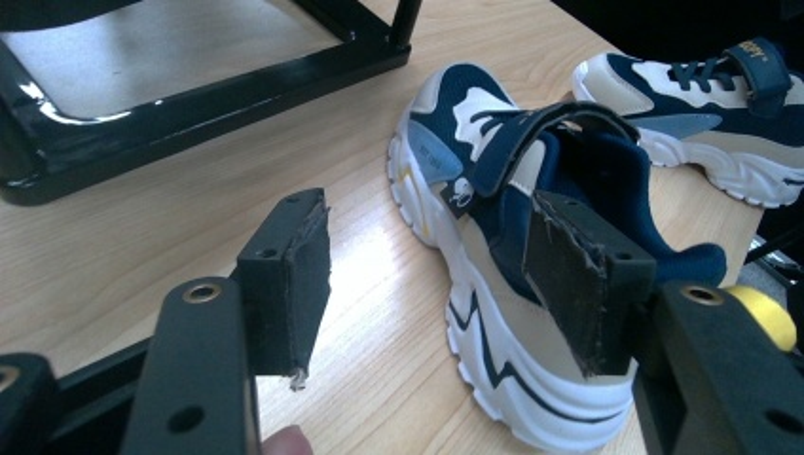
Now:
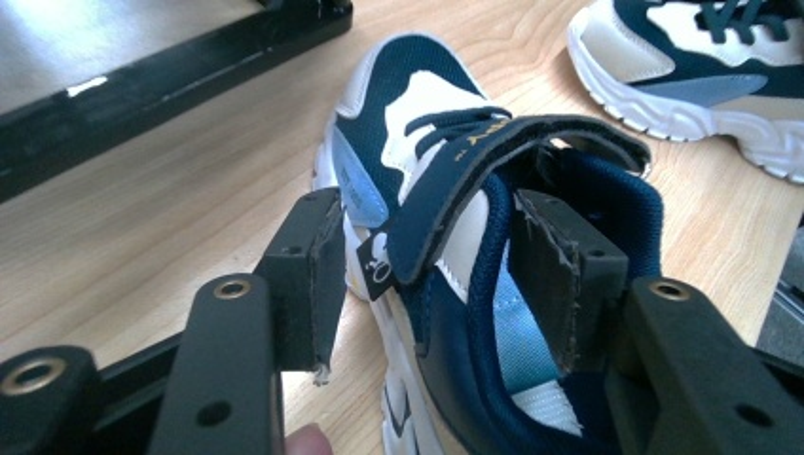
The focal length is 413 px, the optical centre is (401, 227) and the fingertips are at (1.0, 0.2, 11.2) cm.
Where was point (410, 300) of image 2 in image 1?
[486, 214]
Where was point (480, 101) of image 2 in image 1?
[517, 109]
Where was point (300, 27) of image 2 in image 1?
[371, 57]
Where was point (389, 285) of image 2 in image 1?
[467, 210]
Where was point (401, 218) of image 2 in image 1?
[479, 165]
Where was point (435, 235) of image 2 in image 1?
[510, 164]
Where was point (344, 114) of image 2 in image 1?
[421, 111]
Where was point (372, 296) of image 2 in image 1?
[457, 215]
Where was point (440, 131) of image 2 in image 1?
[496, 119]
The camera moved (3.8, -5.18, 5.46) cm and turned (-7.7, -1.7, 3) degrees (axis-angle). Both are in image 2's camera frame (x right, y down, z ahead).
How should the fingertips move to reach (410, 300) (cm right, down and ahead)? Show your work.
Match in image 1: (486, 214)
Lens distortion: small
With the camera's turn undone = (486, 214) rotated by (7.7, 1.7, -3) degrees = (498, 153)
Parallax in y = 153 − 300 = -147 px
Pixels from centre = 153 − 227 = -74 px
Depth = (focal length × move down − pixels from centre × move ahead) ÷ parallax = (413 × (-5.18) − (-74) × 5.46) ÷ (-147) = (-2139.34 − (-404.04)) ÷ (-147) = -1735.3 ÷ (-147) = 11.8 cm
Right of the camera = (x − centre x) × depth ÷ focal length = (410 − 401) × 11.8 ÷ 413 = 0.3 cm
Down from the camera = (y − centre y) × depth ÷ focal length = (300 − 227) × 11.8 ÷ 413 = 2.1 cm
Offset = (right, down, depth) − fingertips = (0.3, 2.1, 11.8) − (1.0, 0.2, 11.2) = (-0.7, 1.9, 0.6) cm
Between the fingers? no
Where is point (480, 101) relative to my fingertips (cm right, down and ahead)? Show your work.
Match in image 1: (517, 109)
Lens distortion: small
With the camera's turn undone = (517, 109) rotated by (7.7, 1.7, -3) degrees = (528, 38)
Parallax in y = 38 − 101 = -63 px
Pixels from centre = 38 − 227 = -189 px
Depth = (focal length × move down − pixels from centre × move ahead) ÷ parallax = (413 × (-5.18) − (-189) × 5.46) ÷ (-63) = (-2139.34 − (-1031.94)) ÷ (-63) = -1107.4 ÷ (-63) = 17.6 cm
Right of the camera = (x − centre x) × depth ÷ focal length = (480 − 401) × 17.6 ÷ 413 = 3.4 cm
Down from the camera = (y − centre y) × depth ÷ focal length = (101 − 227) × 17.6 ÷ 413 = -5.4 cm
Offset = (right, down, depth) − fingertips = (3.4, -5.4, 17.6) − (1.0, 0.2, 11.2) = (2.4, -5.6, 6.4) cm
Between the fingers? no
